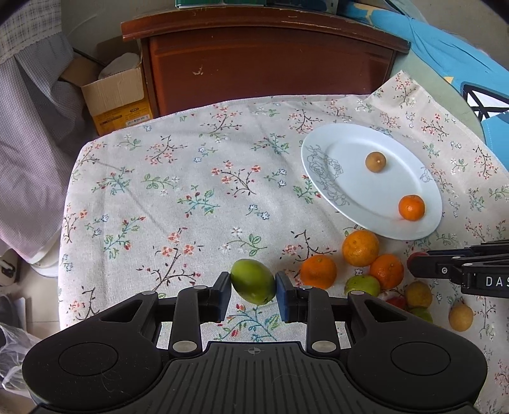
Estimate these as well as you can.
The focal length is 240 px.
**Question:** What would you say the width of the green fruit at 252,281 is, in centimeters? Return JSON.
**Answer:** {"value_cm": 3.3}

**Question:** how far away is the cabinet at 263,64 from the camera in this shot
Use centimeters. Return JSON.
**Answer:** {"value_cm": 30.2}

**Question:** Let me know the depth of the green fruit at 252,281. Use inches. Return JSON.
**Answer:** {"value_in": 5.5}

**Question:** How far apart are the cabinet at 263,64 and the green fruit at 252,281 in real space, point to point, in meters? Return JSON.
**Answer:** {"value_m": 0.316}

